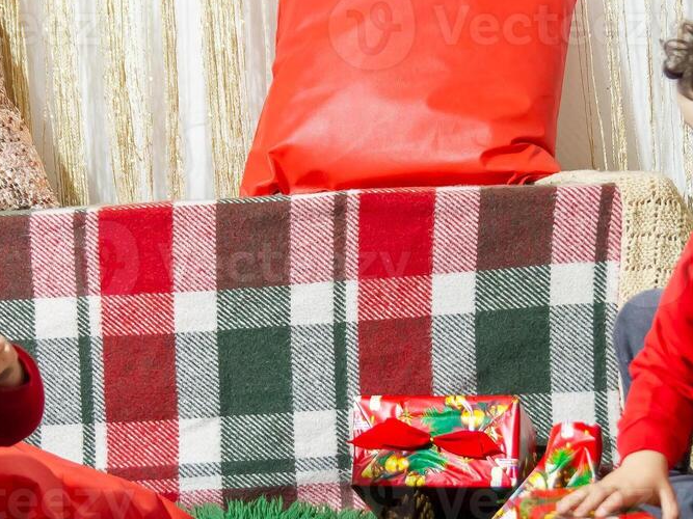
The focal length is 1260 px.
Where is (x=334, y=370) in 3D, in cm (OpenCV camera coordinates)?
(-2, 16, 181)

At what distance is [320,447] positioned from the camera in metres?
1.81

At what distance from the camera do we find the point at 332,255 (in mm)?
1812

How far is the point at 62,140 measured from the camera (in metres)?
2.24

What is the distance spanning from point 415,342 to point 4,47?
943 millimetres

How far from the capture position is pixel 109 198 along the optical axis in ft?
7.41

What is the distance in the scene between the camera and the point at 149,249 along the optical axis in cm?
185

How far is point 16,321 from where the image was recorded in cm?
187

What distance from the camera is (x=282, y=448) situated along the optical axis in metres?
1.81

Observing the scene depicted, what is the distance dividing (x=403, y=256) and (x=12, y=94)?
83 centimetres

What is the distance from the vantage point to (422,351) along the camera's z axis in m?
1.80

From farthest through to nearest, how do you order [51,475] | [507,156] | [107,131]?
1. [107,131]
2. [507,156]
3. [51,475]

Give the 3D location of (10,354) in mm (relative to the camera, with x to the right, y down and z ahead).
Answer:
(-360, 103, 1369)

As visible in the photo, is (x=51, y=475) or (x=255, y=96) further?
(x=255, y=96)

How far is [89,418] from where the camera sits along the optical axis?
1853 mm

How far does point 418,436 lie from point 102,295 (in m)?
0.55

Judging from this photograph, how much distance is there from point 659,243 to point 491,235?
9.2 inches

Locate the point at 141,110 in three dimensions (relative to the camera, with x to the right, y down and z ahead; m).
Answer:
(-0.35, -0.26, 2.22)

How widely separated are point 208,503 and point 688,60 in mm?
967

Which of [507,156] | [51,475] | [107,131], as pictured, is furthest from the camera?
[107,131]

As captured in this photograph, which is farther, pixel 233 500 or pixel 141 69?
pixel 141 69

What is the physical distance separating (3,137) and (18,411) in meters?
0.76

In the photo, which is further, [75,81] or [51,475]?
[75,81]
